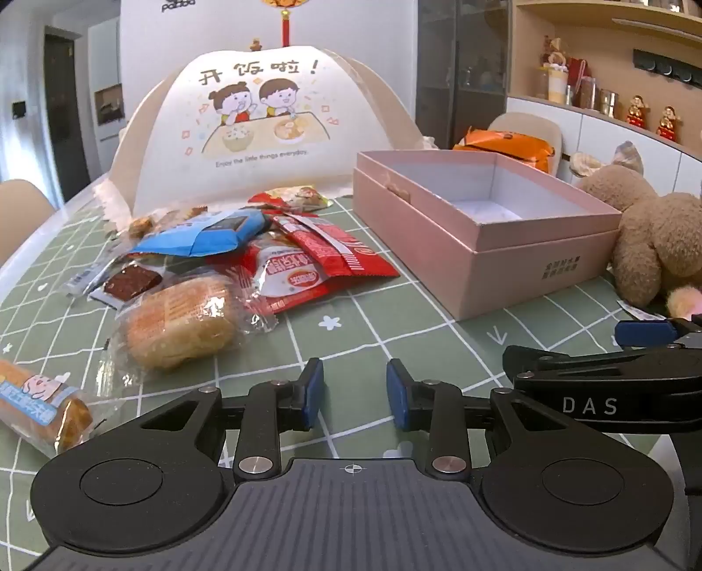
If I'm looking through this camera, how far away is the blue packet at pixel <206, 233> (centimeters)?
~22.6 centimeters
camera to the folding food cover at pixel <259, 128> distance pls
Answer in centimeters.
~38.1 centimeters
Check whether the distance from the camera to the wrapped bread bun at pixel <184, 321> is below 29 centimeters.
yep
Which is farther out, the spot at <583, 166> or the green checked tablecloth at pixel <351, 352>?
the spot at <583, 166>
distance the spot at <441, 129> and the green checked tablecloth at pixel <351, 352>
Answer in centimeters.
~186.4 centimeters
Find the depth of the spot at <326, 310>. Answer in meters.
~0.217 meters
